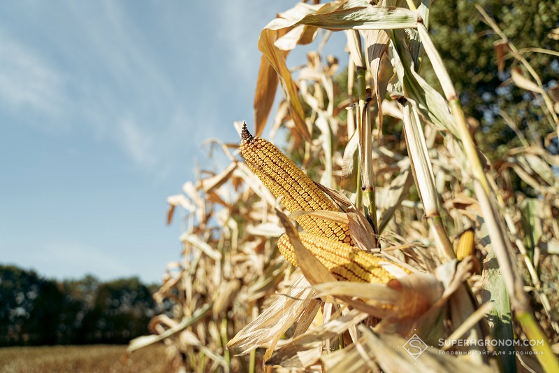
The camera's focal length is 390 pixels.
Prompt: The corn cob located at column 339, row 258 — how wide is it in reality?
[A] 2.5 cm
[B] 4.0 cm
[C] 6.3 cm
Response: [B]

